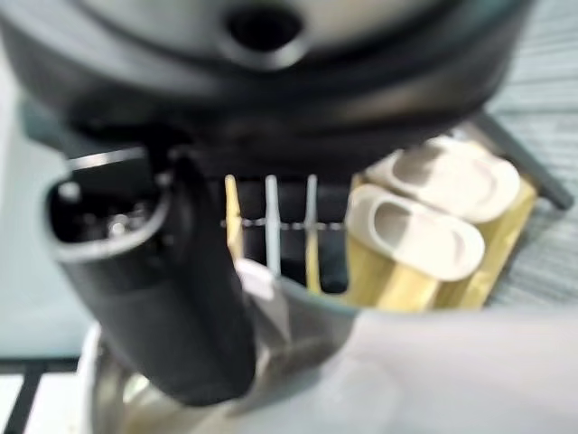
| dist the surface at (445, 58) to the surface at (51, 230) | 7.9 cm |
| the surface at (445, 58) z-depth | 4.6 cm |
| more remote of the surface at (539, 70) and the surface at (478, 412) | the surface at (539, 70) |
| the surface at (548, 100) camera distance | 55.2 cm |
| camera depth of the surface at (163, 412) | 9.5 cm |
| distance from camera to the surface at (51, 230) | 5.3 cm |
